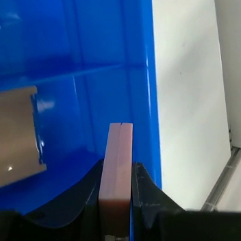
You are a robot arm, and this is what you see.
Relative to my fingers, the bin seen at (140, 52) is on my right.
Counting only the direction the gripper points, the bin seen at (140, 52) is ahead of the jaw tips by 0.08 m.
